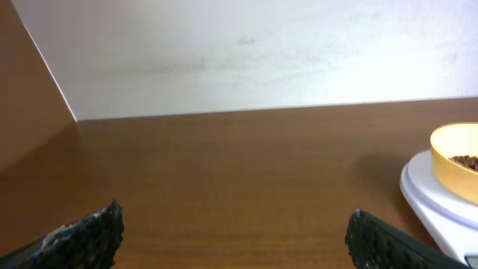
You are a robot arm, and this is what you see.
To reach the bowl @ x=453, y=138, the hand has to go right.
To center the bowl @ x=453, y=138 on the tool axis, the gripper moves 11 in right and 3 in down.
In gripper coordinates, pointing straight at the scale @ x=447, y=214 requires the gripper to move down.
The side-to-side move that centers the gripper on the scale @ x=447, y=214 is 9 in right.
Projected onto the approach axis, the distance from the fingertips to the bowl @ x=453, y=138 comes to 8 in.
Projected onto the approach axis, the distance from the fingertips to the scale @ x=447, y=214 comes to 5 in.
